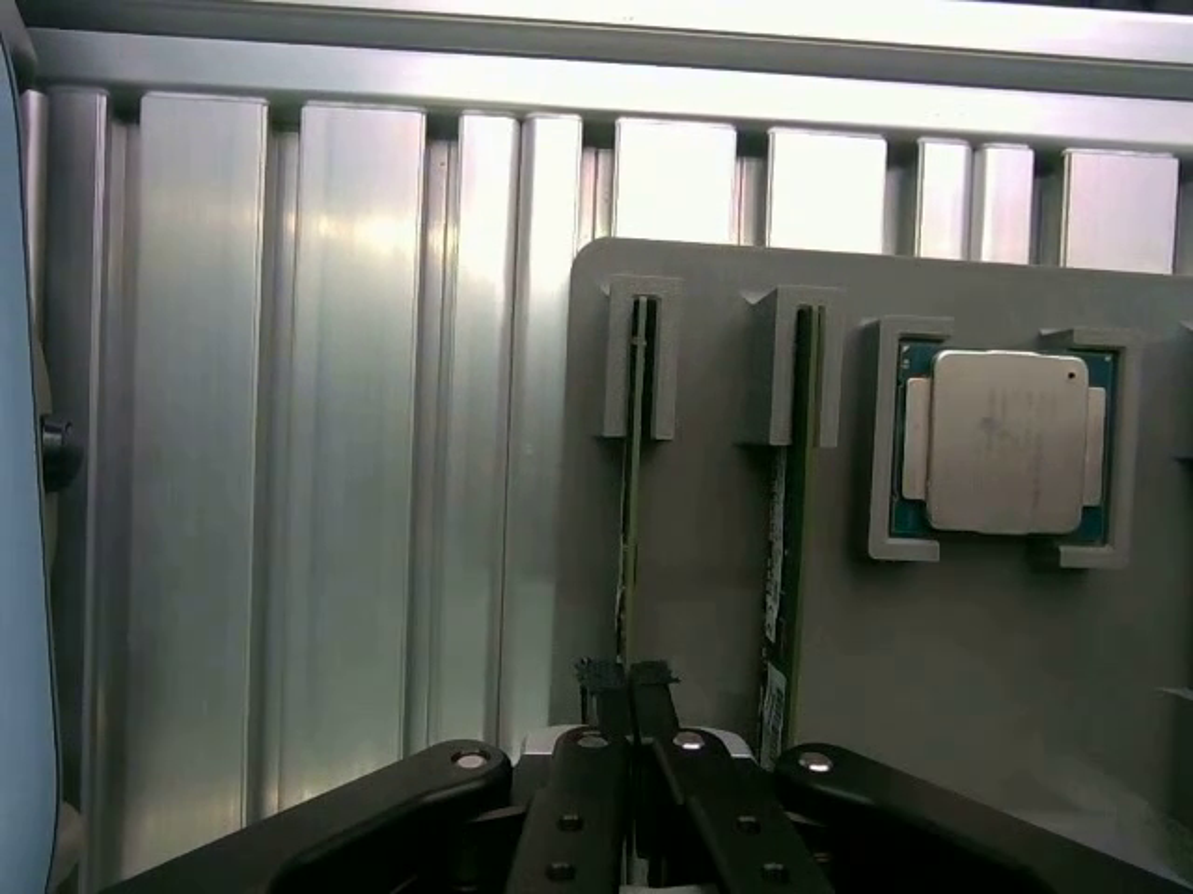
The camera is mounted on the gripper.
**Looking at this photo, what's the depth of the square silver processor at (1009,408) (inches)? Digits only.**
6.7

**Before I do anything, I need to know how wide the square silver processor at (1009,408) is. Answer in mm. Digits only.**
38

